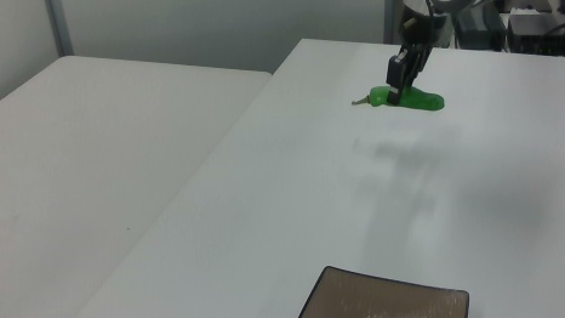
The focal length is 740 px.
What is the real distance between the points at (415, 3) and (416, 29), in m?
0.047
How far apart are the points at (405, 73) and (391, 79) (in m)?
0.029
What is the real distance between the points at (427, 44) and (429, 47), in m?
0.088
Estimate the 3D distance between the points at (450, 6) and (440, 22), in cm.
15.8
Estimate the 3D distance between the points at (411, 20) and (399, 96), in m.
0.148
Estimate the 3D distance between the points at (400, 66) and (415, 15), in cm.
8.9
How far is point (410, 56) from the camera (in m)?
1.295
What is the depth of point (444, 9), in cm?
112.3
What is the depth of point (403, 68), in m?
1.289
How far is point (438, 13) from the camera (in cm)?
123.8
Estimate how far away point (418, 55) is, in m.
1.306
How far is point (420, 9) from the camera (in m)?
1.237
